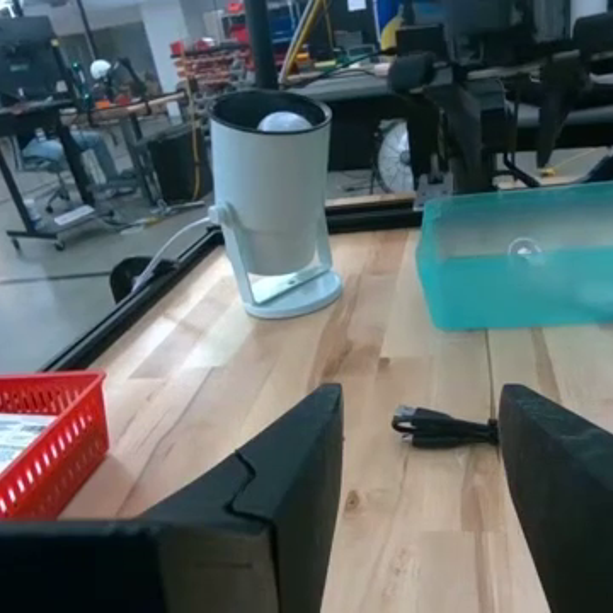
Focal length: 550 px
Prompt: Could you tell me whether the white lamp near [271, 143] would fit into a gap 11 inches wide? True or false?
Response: True.

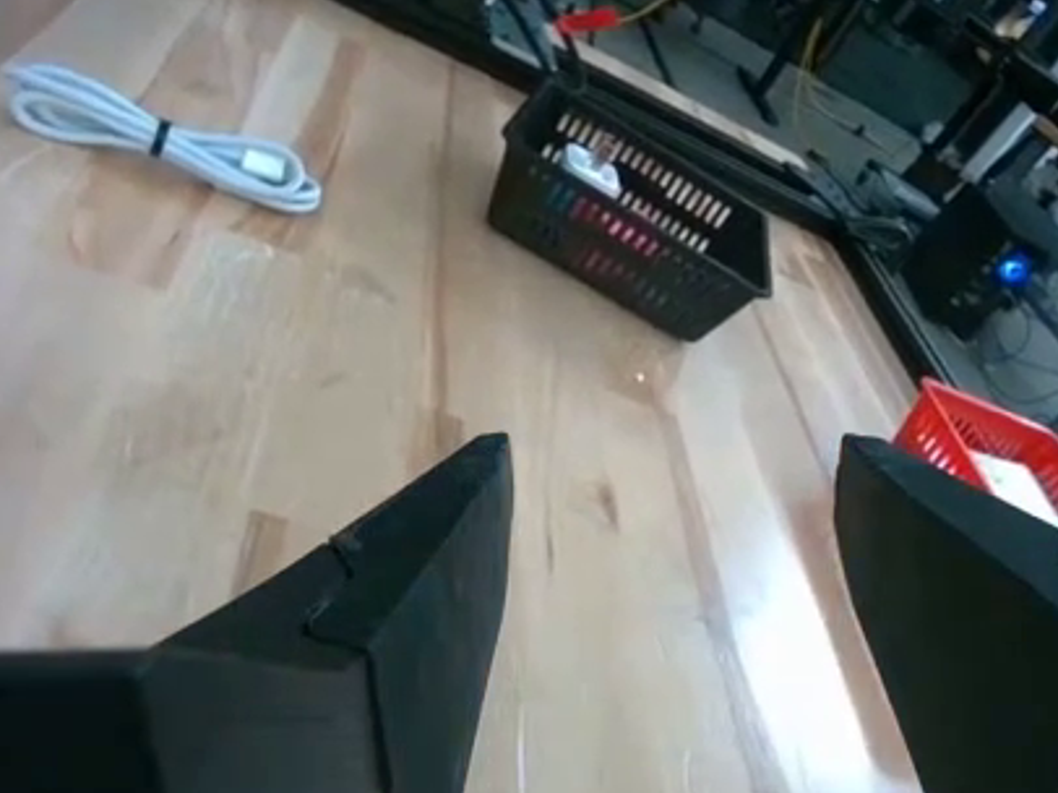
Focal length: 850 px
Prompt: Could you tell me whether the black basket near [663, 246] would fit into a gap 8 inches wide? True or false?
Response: True.

